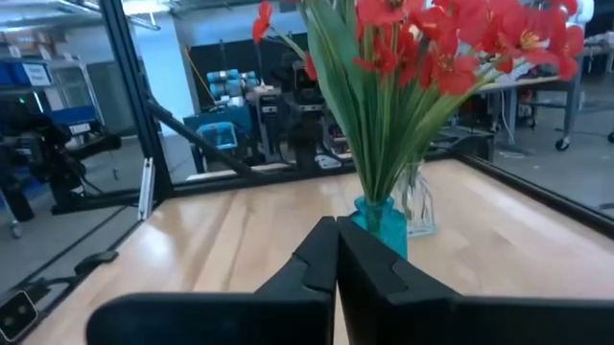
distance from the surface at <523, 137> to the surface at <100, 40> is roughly 5.8m
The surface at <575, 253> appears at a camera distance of 0.4m.
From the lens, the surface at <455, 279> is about 0.4m away.
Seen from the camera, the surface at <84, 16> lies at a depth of 4.2m.
